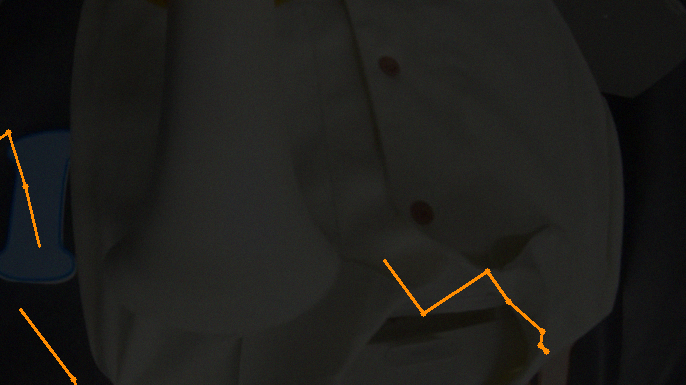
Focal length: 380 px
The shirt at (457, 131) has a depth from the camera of 0.24 m.
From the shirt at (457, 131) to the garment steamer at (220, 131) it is 0.18 m.
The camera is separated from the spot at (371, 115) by 0.23 m.
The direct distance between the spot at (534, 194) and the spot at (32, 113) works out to 0.75 m.
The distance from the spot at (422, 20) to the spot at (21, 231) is 0.65 m.
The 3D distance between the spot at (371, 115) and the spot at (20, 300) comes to 0.61 m.
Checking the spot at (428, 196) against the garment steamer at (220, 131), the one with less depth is the garment steamer at (220, 131).
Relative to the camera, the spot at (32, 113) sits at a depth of 0.51 m.
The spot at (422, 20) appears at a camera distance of 0.25 m.
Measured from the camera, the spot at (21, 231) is 0.46 m away.
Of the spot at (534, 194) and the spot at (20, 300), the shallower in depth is the spot at (534, 194).
